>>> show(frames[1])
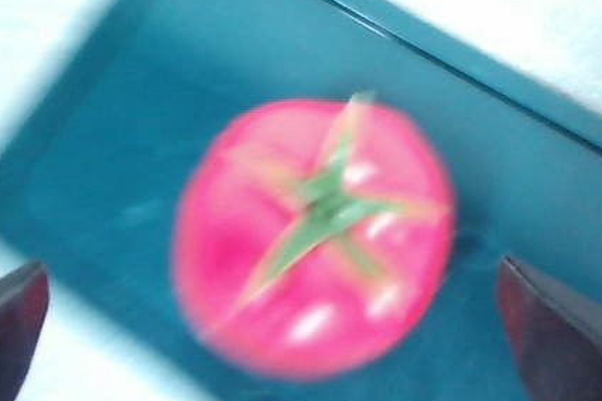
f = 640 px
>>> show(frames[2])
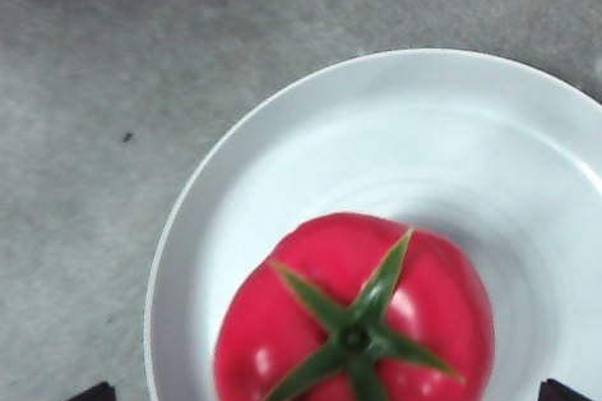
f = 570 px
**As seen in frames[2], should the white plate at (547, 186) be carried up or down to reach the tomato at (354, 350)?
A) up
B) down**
B

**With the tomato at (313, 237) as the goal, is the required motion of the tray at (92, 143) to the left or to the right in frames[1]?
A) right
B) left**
A

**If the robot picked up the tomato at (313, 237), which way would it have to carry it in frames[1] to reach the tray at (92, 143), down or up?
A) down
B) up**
B

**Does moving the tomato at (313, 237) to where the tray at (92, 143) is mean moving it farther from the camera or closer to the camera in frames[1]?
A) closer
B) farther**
B

